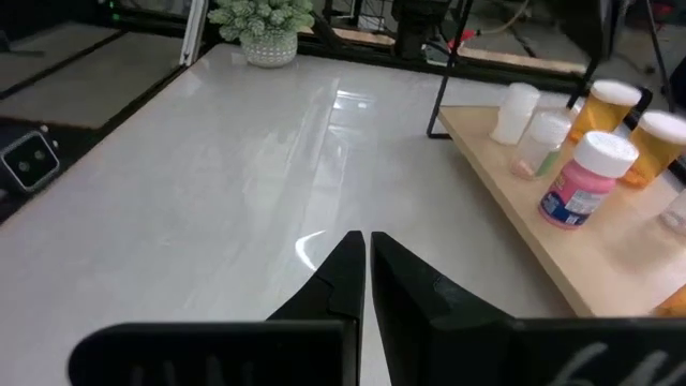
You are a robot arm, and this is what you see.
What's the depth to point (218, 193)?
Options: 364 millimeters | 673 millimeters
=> 364 millimeters
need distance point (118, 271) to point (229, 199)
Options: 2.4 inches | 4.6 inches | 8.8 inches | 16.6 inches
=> 4.6 inches
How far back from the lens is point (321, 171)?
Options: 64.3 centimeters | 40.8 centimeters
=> 40.8 centimeters
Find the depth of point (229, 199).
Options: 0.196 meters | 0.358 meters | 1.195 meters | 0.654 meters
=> 0.358 meters
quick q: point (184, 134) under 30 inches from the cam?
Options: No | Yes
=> Yes
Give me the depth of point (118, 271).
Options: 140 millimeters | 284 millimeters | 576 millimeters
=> 284 millimeters
